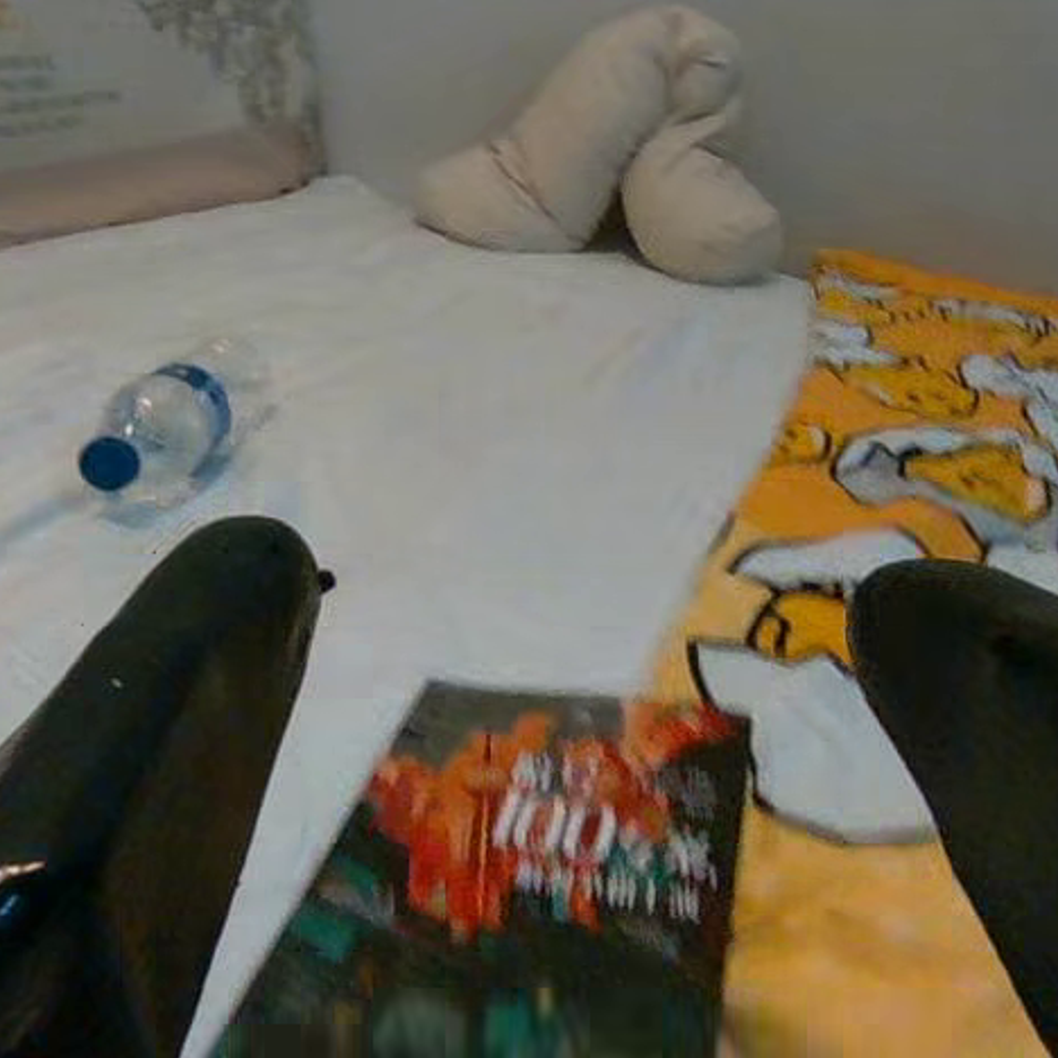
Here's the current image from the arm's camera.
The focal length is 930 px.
The book, as compared with the blue cap located at column 107, row 460, is found further to the right in the image.
toward the book, the camera-relative depth direction for the blue cap located at column 107, row 460: closer
If the bottle were picked up and set down at the book, it would have traveled across the image to the right.
With the book as reference, camera depth of the bottle: farther.
Looking at the image, the book is positioned relative to the blue cap located at column 107, row 460 in this vertical direction: down.
The book is the target; the vertical direction the bottle needs to travel in the image is down.
